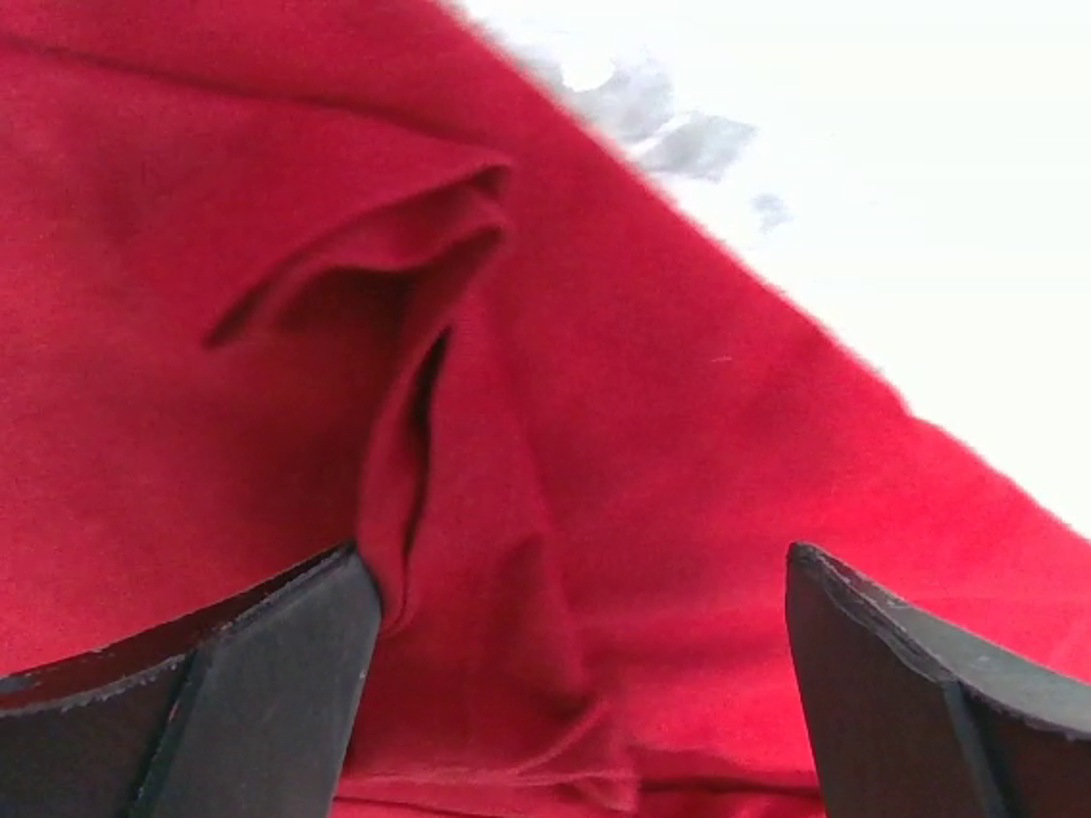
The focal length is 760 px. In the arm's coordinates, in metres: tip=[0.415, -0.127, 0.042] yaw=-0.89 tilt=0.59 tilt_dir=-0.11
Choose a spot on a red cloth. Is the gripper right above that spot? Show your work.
Red cloth: at (331, 289)
Where the gripper would land: (540, 499)
Gap right in the picture ≈ -0.037 m
Gap up in the picture ≈ 0.051 m
Picture right, in the arm's axes = (cos(yaw), sin(yaw)) = (cos(-0.89), sin(-0.89)) = (0.629, -0.777)
Picture up, in the arm's axes = (-sin(yaw), cos(yaw)) = (0.777, 0.629)
Move = gap right * picture right + gap up * picture up = -0.037 * (0.629, -0.777) + 0.051 * (0.777, 0.629) = (0.016, 0.061) m
Target = tip + move = (0.415, -0.127) + (0.016, 0.061) = (0.431, -0.066) m
Distance to move = sqrt(0.016^2 + 0.061^2) = 0.063 m
Lined up (within 0.02 m)? 0.063 >= 0.02, so no
